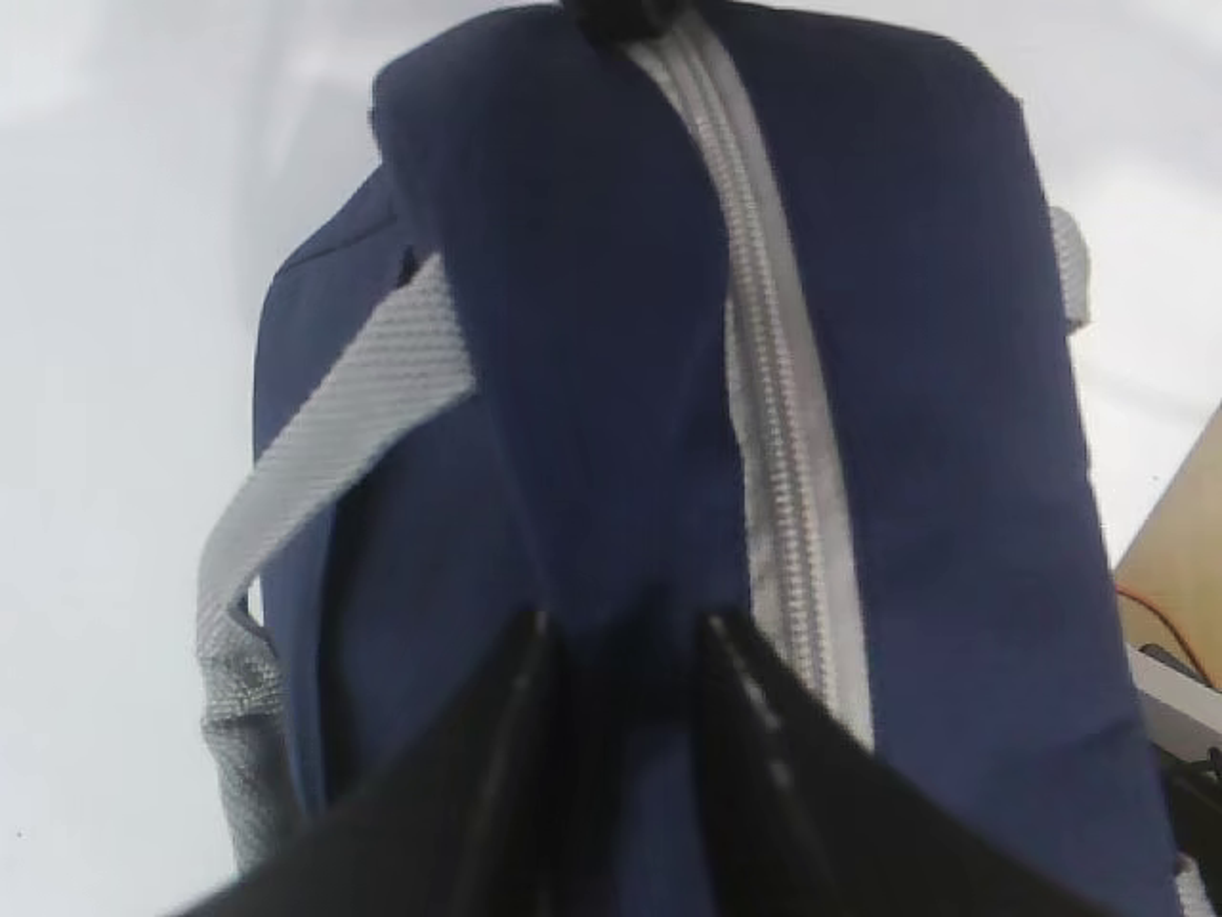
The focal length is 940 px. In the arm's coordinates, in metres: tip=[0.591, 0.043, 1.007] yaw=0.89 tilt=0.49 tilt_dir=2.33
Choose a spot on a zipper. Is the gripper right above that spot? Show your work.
Zipper: pixel (764, 383)
Spot straight below the gripper: (629, 674)
Error right in the picture ≈ 0.017 m
Error up in the picture ≈ 0.037 m
Picture right, in the arm's axes = (cos(yaw), sin(yaw)) = (cos(0.89), sin(0.89)) = (0.629, 0.777)
Picture up, in the arm's axes = (-sin(yaw), cos(yaw)) = (-0.777, 0.629)
Move = error right × picture right + error up × picture up = 0.017 × (0.629, 0.777) + 0.037 × (-0.777, 0.629) = (-0.018, 0.036) m
Goal = tip + move = (0.591, 0.043) + (-0.018, 0.036) = (0.573, 0.079) m
Distance to move = √((-0.018)² + 0.036²) = 0.040 m
Lined up (within 0.02 m)? 0.040 ≥ 0.02, so no
